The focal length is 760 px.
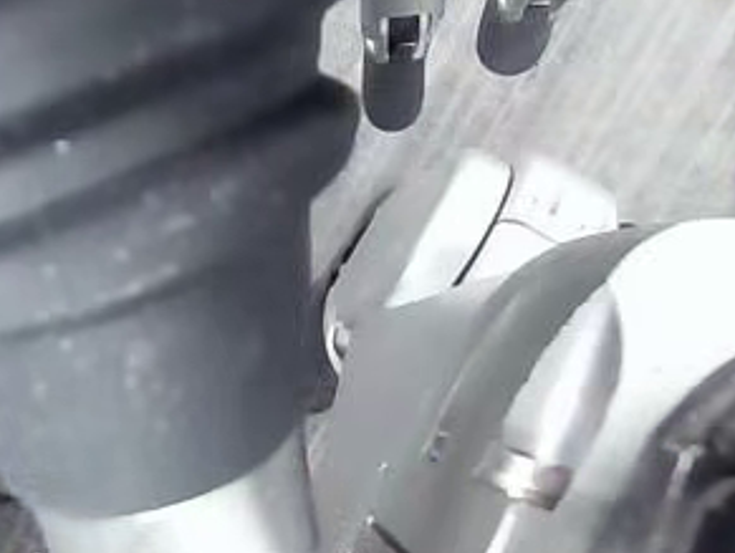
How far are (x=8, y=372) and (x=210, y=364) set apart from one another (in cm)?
1.5

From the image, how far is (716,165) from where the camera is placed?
0.634 meters

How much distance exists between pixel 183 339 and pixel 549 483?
0.205 ft

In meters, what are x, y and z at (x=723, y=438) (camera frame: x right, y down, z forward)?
(0.036, 0.017, 0.089)

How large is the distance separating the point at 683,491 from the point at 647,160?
57.7 centimetres

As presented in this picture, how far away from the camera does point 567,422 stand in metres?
0.102

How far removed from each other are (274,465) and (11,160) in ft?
0.113

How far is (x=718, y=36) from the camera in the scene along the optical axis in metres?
0.638

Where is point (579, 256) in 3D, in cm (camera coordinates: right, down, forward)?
(3.1, -0.3, 12.7)

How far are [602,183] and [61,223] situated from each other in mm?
613

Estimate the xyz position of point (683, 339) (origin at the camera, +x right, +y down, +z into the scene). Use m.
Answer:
(0.037, 0.008, 0.101)

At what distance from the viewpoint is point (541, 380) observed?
0.106 m

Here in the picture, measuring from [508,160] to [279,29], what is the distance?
0.583m

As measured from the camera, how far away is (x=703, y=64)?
0.636 m

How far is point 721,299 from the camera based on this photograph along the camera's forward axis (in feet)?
0.342

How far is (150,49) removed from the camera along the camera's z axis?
0.047 metres

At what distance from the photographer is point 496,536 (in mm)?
103

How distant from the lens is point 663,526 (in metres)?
0.089
